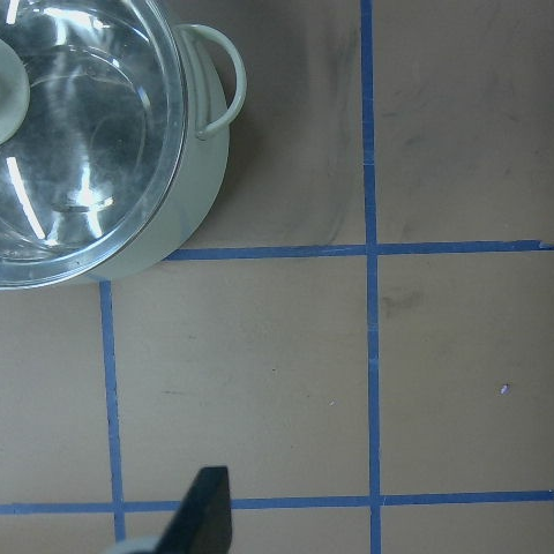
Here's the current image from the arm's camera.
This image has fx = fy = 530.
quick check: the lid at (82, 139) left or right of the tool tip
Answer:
Left
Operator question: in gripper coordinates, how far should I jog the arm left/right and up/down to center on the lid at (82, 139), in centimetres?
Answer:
Left: 21.5 centimetres / up: 14.0 centimetres
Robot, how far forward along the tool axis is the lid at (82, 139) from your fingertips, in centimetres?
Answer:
25.9 centimetres
